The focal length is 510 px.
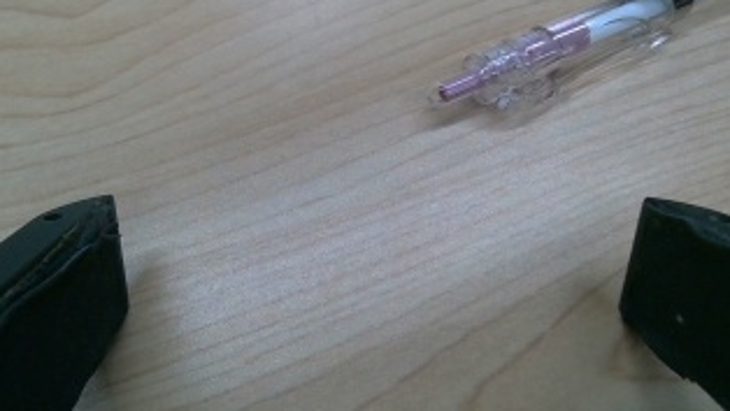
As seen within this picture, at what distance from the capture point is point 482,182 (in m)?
0.109

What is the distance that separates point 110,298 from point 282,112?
0.055 metres

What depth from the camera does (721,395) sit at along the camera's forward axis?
0.226ft

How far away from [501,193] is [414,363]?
0.130 ft

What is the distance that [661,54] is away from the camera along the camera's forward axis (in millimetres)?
127

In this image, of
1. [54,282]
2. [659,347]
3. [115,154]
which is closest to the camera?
[54,282]

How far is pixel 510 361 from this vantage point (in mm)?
94

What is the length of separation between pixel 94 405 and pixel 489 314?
2.90 inches

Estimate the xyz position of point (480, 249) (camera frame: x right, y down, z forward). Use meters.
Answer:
(0.023, 0.009, 0.103)

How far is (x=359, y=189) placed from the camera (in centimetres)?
10.6

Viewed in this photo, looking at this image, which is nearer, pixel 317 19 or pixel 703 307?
pixel 703 307

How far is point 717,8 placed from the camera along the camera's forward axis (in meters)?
0.134

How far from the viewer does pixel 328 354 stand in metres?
0.092

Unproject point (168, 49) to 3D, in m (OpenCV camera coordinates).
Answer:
(-0.047, -0.038, 0.118)

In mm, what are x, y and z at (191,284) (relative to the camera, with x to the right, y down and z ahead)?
(-34, 15, 95)

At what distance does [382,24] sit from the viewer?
125 millimetres

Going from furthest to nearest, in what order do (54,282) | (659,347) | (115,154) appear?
(115,154) > (659,347) > (54,282)

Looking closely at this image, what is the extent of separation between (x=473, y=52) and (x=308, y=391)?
86 mm

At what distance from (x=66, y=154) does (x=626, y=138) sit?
0.403 feet

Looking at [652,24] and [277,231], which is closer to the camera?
[277,231]

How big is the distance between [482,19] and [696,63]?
5.1 cm

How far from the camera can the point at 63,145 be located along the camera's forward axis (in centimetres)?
10.5
